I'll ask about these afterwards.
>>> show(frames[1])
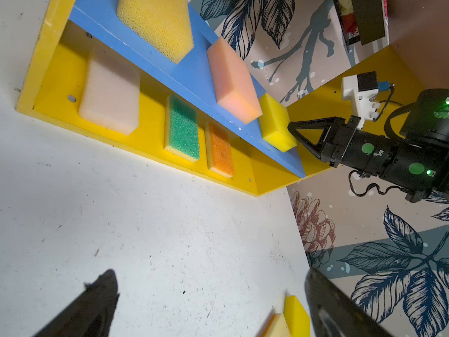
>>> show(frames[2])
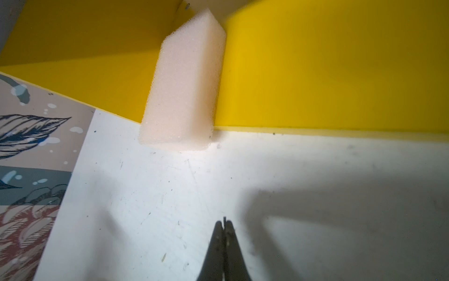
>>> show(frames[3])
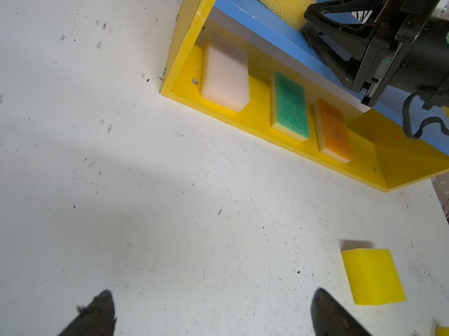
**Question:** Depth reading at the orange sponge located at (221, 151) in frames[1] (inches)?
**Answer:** 17.6

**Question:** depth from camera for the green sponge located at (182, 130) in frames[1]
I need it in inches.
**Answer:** 14.4

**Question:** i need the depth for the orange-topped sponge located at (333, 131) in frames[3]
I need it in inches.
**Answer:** 18.0

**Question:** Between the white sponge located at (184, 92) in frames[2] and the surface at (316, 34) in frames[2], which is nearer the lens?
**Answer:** surface at (316, 34) in frames[2]

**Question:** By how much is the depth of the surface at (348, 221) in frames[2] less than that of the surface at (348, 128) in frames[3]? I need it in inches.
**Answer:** 18.4

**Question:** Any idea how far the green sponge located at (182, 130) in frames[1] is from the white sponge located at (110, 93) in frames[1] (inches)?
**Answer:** 5.4

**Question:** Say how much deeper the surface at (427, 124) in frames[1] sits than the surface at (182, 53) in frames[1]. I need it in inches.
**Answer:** 3.0

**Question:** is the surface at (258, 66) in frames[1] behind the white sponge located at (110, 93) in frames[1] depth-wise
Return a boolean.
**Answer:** True

